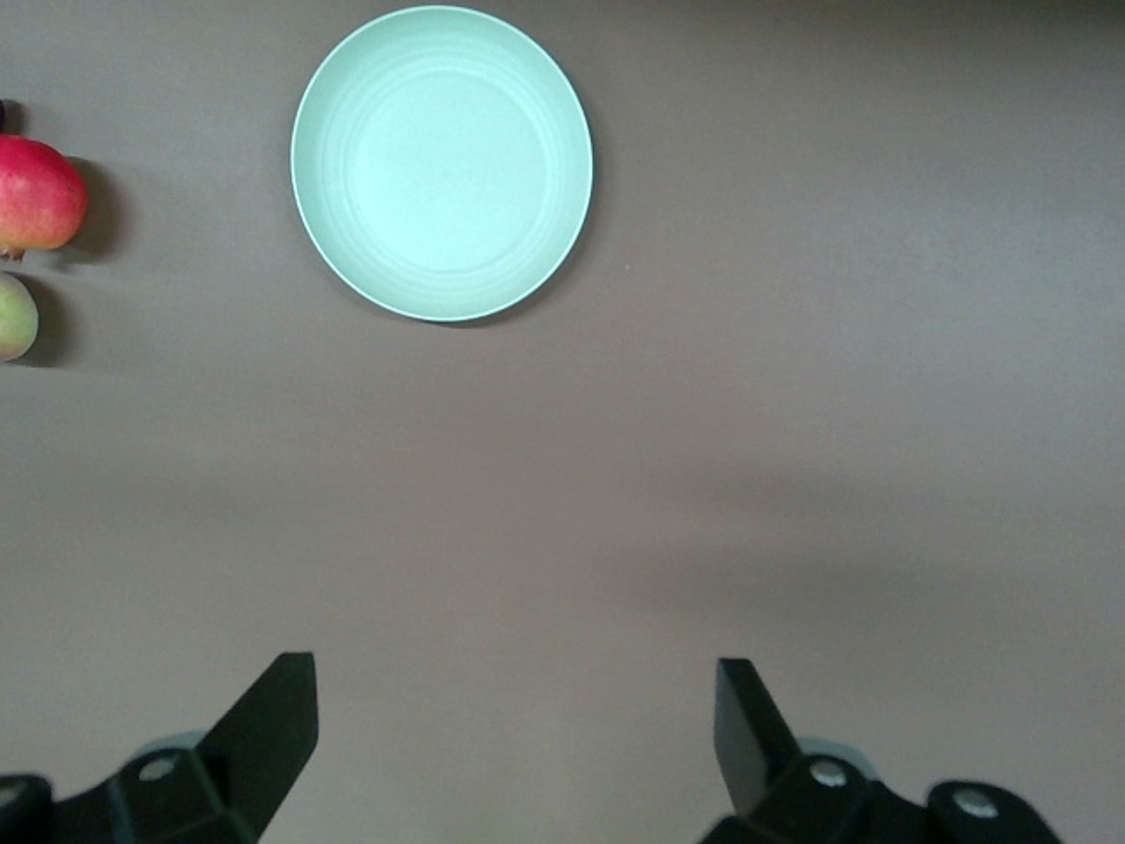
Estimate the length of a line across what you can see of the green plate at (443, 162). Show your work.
Real size ≈ 22.6 cm
Edges: (292, 163), (591, 163)
Apparent size = 591 - 292 = 299 px
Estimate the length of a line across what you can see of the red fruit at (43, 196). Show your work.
Real size ≈ 7.3 cm
Edges: (43, 145), (43, 248)
Apparent size = 248 - 145 = 103 px
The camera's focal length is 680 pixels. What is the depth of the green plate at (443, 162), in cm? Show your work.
Distance from the camera = focal length · real size / apparent size = 680 · 22.6 / 299 = 51.4 cm
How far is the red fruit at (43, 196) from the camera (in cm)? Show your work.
Distance from the camera = focal length · real size / apparent size = 680 · 7.3 / 103 = 48.2 cm
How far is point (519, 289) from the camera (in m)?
0.530
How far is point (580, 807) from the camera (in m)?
0.622
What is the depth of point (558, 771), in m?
0.616
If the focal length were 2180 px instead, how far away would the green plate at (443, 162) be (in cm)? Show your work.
Distance from the camera = focal length · real size / apparent size = 2180 · 22.6 / 299 = 164.8 cm
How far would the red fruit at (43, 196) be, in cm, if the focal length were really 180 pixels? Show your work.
Distance from the camera = focal length · real size / apparent size = 180 · 7.3 / 103 = 12.8 cm
